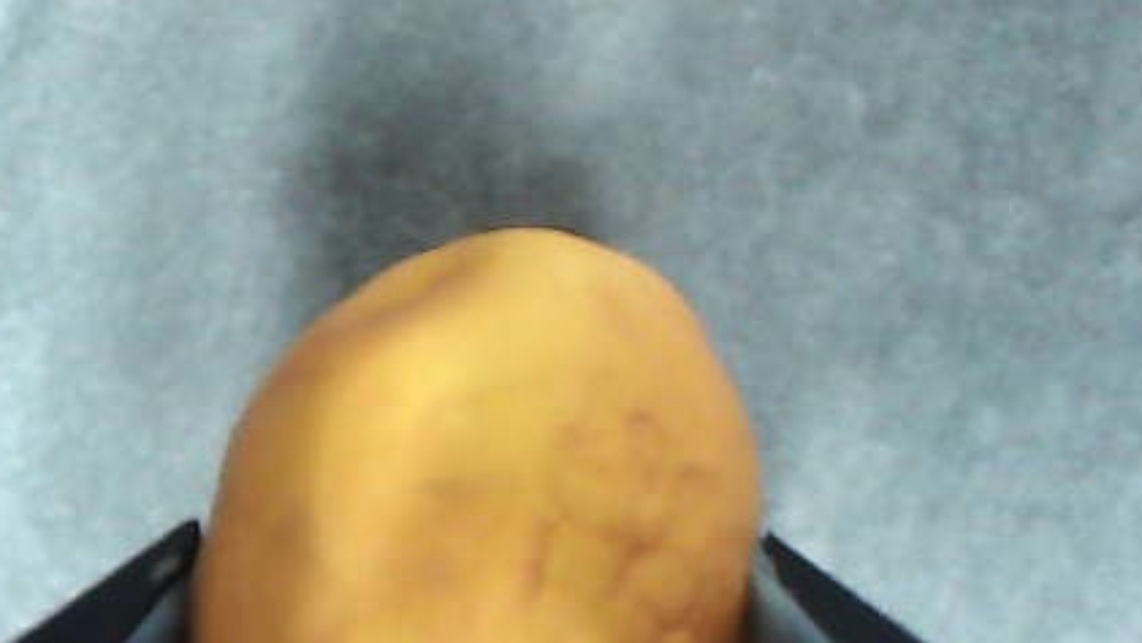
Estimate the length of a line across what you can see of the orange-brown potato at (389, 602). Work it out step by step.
Real span ≈ 4.8 cm
Opposite edges: (194, 586), (742, 631)
Span in the image = √((742 − 194)² + (631 − 586)²) = 550 px
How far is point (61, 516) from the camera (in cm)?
16.6
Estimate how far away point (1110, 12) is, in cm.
15.2
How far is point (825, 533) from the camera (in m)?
0.163
